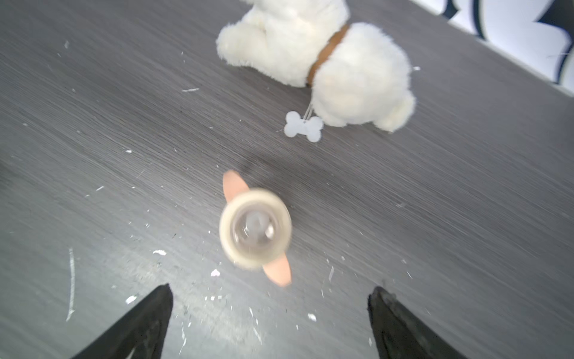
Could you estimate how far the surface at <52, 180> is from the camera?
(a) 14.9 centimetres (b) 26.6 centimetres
b
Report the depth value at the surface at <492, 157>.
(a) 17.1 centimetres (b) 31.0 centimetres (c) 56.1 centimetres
b
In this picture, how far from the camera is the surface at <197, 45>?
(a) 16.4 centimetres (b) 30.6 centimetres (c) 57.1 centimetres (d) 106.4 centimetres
b
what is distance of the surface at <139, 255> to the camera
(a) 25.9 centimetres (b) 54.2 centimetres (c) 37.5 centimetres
a
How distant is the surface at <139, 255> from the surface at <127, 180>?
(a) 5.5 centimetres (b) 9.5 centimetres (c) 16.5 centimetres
b
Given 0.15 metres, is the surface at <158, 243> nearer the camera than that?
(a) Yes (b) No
b
